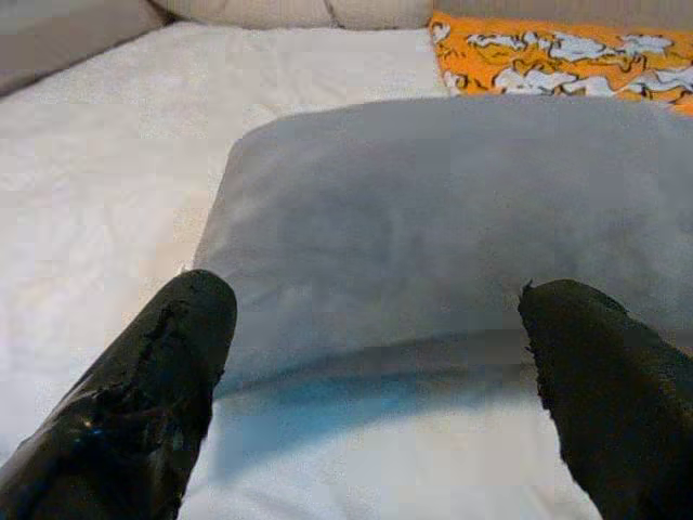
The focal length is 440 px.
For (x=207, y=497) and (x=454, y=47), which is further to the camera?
(x=454, y=47)

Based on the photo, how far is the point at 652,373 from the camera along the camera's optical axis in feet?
0.210

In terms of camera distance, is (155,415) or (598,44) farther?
(598,44)

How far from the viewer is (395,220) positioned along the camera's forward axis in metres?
0.214

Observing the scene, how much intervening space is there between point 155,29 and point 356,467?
45.43 inches

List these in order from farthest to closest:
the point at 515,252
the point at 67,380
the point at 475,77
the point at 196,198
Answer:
the point at 475,77
the point at 196,198
the point at 67,380
the point at 515,252

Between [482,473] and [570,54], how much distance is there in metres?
0.878

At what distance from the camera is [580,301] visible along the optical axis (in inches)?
3.35

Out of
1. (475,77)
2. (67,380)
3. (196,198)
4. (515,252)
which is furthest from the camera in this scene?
(475,77)

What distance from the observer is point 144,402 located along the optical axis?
0.061m

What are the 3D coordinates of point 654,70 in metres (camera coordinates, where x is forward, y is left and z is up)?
(0.770, -0.548, 0.327)

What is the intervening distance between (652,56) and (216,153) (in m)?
0.845

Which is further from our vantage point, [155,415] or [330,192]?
[330,192]

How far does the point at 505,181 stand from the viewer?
0.732 feet

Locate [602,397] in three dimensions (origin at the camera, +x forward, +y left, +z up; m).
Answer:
(0.072, -0.043, -0.024)

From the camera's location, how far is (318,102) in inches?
27.57

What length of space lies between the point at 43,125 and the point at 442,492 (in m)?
0.683

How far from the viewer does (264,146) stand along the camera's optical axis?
29.2 cm

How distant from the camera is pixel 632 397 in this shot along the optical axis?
0.216 ft

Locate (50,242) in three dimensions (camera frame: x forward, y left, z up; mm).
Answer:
(409, 278, 13)

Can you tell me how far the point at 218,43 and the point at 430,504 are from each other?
1003mm

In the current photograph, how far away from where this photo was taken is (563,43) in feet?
3.023

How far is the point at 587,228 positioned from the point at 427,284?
8.3cm
